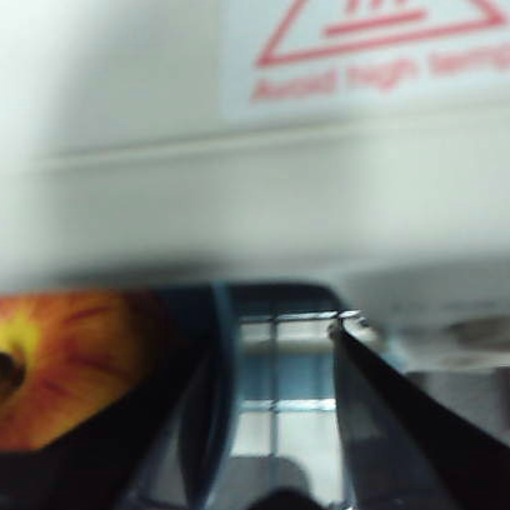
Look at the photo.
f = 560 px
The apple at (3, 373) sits 6.0 cm from the gripper's fingertips.
